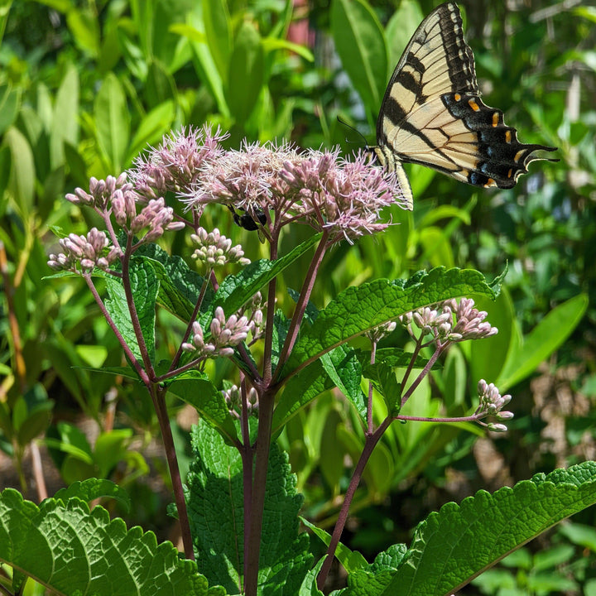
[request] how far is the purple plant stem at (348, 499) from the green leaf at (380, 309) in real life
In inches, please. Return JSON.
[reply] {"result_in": 2.4}
